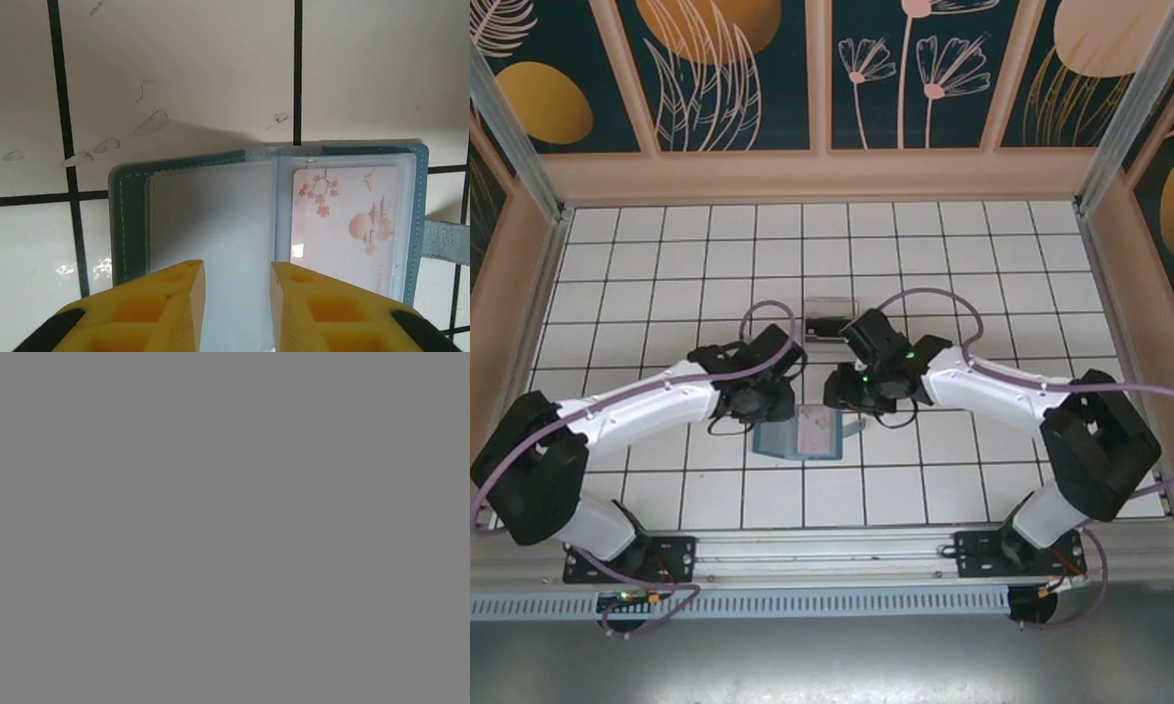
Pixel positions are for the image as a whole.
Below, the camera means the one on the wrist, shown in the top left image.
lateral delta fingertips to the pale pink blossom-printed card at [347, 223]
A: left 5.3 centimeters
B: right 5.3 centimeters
B

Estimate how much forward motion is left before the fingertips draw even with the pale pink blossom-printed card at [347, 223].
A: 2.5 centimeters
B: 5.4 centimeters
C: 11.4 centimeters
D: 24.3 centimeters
B

